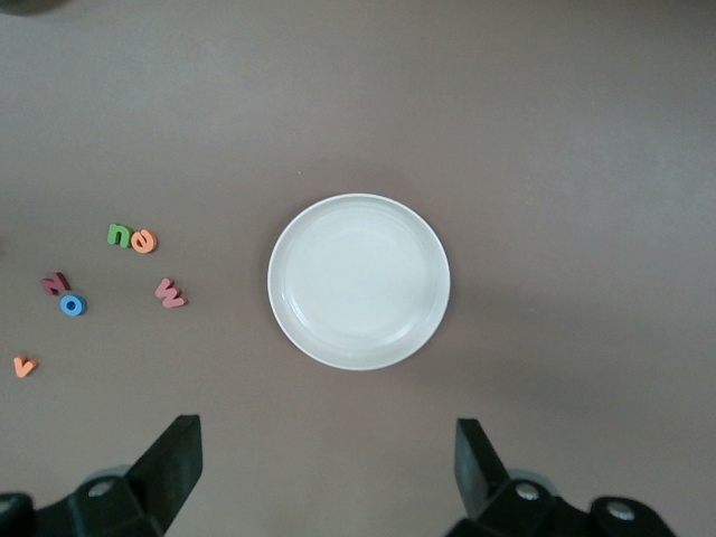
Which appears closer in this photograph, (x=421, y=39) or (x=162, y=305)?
(x=421, y=39)

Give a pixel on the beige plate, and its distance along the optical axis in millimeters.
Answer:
[358,281], 492 millimeters

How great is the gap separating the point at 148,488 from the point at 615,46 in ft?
1.76

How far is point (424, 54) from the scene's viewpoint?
0.44m

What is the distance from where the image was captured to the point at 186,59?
45.0 centimetres

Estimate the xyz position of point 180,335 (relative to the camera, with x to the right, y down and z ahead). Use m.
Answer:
(-0.216, 0.078, 0.517)

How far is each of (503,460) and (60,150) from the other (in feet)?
2.08

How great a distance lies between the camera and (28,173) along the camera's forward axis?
478 mm

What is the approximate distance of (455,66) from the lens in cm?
44.6

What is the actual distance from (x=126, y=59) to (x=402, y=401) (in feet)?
1.60

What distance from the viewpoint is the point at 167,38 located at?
0.45 meters

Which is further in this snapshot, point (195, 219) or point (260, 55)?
point (195, 219)

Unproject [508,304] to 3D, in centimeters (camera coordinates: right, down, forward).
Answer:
(17.0, 4.0, 49.9)

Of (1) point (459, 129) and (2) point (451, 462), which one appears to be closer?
(1) point (459, 129)

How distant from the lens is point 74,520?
0.316 feet

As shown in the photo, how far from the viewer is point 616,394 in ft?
1.70

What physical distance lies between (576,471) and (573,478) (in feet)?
0.03

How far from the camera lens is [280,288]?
1.588ft
